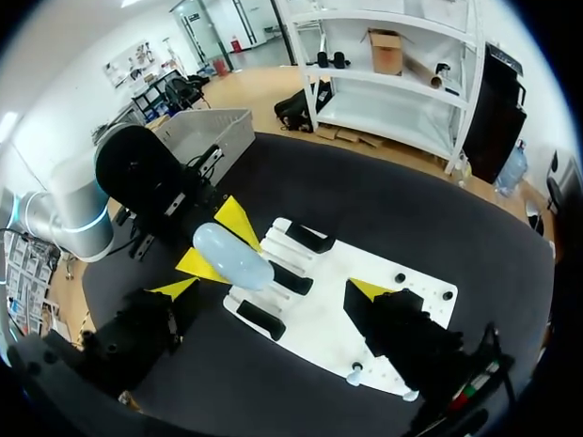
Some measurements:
Distance of the spot at (309, 247) from the lens?
A. 21.0 inches
B. 10.1 inches
Answer:
B
For this photo, is the spot at (250, 366) or the spot at (376, 185) closer to the camera?
A. the spot at (376, 185)
B. the spot at (250, 366)
Answer:
B
I need the actual distance from the spot at (306, 303) to the spot at (376, 185), not the on-screen one.
A. 4.0 inches
B. 17.7 inches
C. 1.9 inches
D. 8.4 inches
Answer:
D
